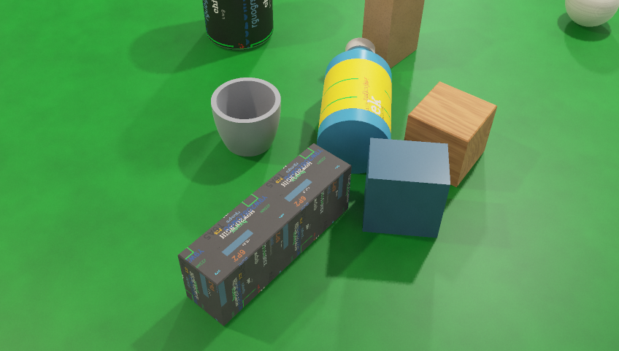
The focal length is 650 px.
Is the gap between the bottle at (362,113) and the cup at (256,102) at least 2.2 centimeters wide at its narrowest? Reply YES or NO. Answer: YES.
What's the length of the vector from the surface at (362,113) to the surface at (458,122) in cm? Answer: About 8.1 centimeters.
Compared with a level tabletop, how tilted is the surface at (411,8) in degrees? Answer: About 90°.
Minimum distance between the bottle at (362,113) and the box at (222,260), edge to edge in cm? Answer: About 1.9 centimeters.
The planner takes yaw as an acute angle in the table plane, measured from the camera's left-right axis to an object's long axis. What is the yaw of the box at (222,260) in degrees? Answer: About 50°.
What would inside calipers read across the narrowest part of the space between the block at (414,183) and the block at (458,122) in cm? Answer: About 2.0 centimeters.
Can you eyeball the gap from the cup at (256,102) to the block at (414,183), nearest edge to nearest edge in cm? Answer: About 9.2 centimeters.
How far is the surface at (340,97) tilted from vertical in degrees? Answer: About 63°.
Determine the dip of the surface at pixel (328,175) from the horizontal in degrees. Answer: About 0°.
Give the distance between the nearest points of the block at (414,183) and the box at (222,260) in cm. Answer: About 1.3 centimeters.
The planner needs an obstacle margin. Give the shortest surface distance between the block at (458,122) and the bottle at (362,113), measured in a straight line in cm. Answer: About 1.2 centimeters.
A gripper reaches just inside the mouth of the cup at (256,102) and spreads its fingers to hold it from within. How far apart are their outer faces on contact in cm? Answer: About 5.2 centimeters.
